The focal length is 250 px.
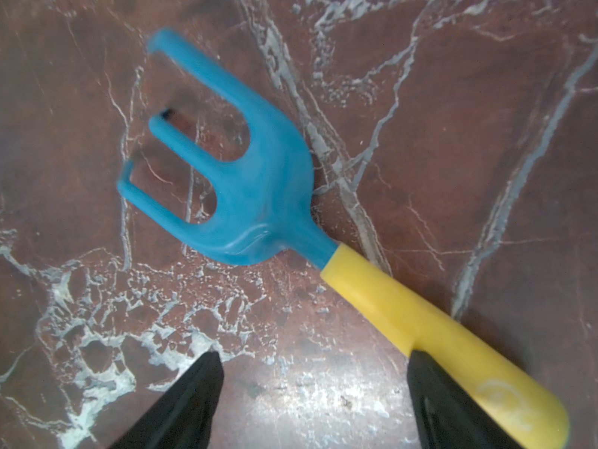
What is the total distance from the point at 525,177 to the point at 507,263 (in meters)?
0.034

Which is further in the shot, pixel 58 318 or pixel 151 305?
pixel 58 318

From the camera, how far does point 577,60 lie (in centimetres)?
8.7

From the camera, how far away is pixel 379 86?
10.6 cm

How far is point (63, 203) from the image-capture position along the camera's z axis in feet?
0.538

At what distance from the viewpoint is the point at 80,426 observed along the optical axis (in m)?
0.186

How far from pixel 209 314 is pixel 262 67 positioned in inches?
4.83

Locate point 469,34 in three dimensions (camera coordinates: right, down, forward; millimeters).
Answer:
(68, -70, 95)

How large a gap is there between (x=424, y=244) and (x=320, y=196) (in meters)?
0.051

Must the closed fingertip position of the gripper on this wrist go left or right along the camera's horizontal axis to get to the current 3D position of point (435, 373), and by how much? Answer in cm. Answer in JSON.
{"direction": "right", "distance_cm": 3.7}

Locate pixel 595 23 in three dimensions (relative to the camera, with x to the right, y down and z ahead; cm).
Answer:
(10.7, -6.8, 8.4)

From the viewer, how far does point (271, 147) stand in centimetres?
10.6

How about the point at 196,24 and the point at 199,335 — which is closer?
the point at 196,24

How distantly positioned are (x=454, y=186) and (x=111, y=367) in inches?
8.74

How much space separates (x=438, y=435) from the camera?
77mm

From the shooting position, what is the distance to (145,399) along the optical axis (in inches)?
6.54

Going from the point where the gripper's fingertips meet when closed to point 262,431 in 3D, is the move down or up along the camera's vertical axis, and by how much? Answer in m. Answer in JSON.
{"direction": "down", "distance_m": 0.059}

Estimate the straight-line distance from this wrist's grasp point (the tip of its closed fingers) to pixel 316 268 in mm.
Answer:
41

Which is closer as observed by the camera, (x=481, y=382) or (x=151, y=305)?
(x=481, y=382)

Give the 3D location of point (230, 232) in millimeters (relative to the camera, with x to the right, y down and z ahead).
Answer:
(-29, 3, 112)

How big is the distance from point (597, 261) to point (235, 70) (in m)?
0.172

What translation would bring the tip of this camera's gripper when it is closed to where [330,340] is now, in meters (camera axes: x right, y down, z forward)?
(0.010, 0.005, 0.031)

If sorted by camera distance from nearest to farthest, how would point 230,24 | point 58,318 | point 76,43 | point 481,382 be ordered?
1. point 481,382
2. point 230,24
3. point 76,43
4. point 58,318

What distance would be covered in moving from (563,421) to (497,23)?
0.460 feet

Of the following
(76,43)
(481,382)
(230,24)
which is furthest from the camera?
(76,43)

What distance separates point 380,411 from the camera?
4.88 inches

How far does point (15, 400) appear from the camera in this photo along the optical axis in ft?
0.662
